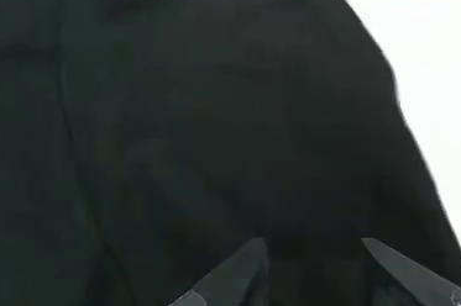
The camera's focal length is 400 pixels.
Straight-line range from the fingertips to the black cloth located at (125, 128): 5.0 in.
